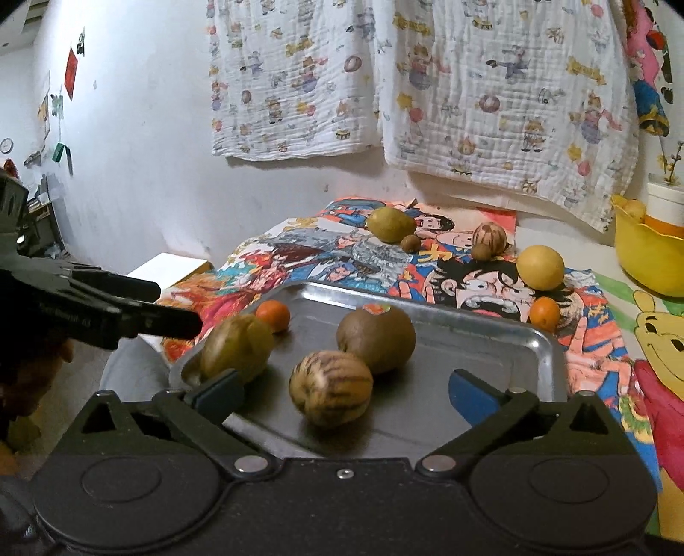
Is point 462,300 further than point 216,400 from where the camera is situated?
Yes

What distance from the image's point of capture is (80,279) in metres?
0.18

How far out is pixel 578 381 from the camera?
203 mm

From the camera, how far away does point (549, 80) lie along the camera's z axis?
1.149 ft

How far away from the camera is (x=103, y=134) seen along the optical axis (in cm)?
114.0

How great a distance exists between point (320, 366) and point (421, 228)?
0.40m

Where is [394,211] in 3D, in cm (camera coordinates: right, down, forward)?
(7.0, -12.2, 45.7)

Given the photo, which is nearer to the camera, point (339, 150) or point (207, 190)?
point (339, 150)

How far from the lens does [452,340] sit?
0.919ft

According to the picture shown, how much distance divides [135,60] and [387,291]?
1.34 meters

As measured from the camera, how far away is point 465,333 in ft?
0.94

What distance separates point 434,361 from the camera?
10.21 inches

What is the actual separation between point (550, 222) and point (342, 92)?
46.2 centimetres

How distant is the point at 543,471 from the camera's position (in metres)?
0.05

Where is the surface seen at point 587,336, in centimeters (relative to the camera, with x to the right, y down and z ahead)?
(23.5, 4.1, 24.6)

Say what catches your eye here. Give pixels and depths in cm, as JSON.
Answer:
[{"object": "yellow lemon", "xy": [541, 267], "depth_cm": 31.9}, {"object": "metal tray", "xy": [505, 329], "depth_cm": 27.3}]

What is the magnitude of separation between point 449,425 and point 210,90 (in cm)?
95.7

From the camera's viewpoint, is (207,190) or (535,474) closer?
(535,474)
